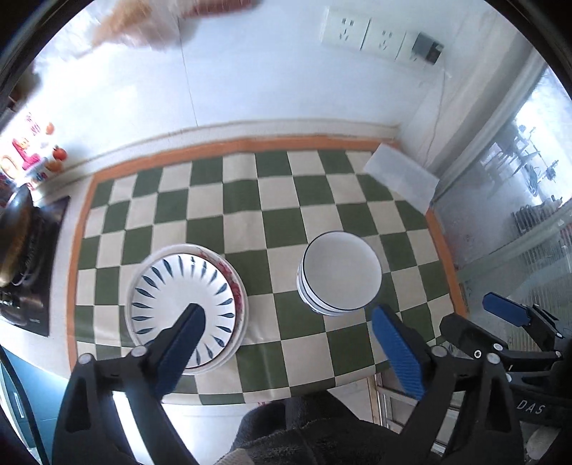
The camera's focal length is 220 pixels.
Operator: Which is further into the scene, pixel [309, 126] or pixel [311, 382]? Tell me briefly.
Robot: Farther: pixel [309, 126]
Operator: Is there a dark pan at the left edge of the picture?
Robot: Yes, there is.
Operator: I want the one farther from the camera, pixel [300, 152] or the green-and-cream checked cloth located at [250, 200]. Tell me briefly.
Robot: Farther: pixel [300, 152]
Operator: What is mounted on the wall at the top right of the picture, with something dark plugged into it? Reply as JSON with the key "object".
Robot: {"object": "electrical outlet"}
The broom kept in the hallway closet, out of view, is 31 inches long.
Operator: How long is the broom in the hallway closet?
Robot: The broom is 31 inches long.
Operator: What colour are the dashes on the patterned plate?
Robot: The dashes on the plate are blue.
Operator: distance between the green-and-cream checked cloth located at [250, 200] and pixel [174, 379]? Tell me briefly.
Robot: approx 37.4 cm
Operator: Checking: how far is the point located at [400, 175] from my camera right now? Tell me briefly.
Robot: Estimated at 47.4 cm.
